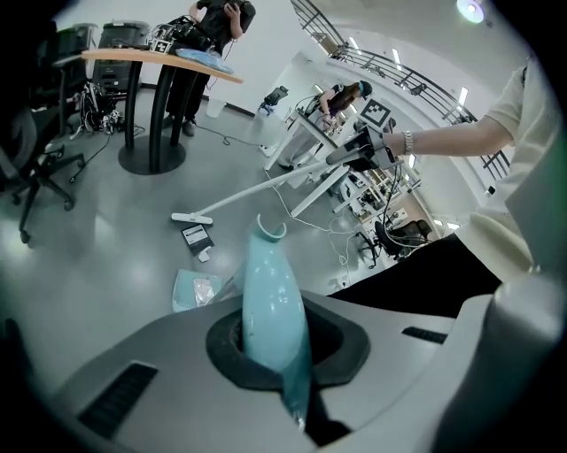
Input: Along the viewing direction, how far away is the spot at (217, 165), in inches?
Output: 45.2
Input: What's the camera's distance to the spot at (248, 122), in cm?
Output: 224.7
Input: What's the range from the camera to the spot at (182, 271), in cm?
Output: 58.2
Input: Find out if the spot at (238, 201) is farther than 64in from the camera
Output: no
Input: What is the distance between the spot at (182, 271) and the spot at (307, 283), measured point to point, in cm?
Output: 90.5
